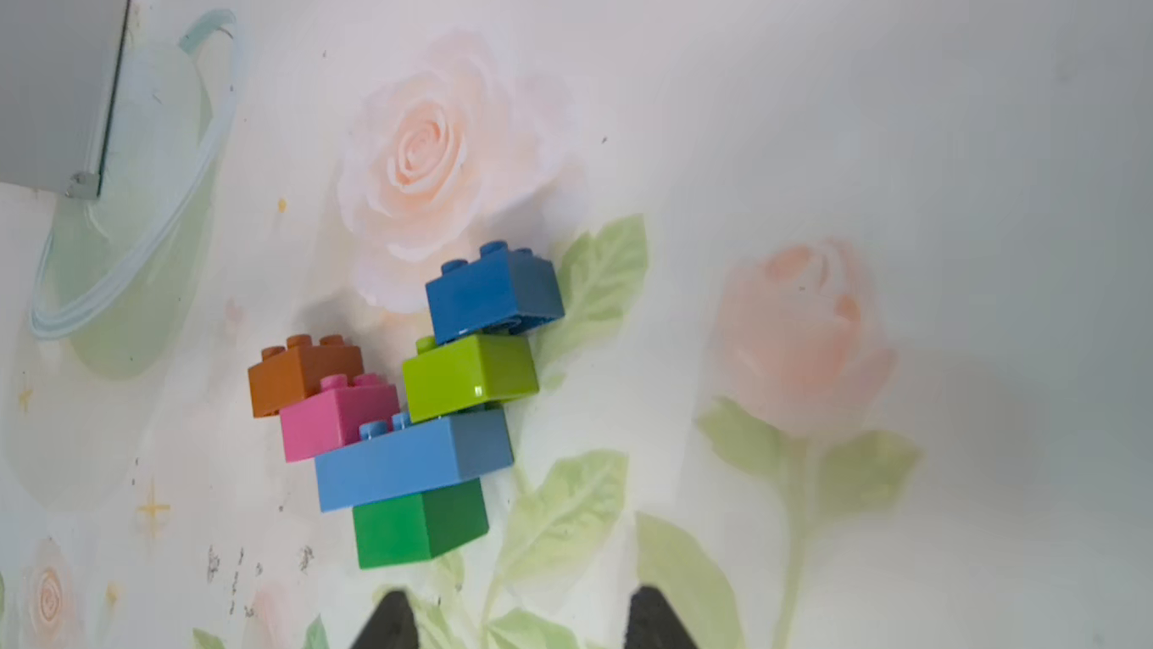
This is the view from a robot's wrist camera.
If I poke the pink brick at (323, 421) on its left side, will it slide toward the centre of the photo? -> Yes
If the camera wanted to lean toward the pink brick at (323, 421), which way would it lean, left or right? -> Left
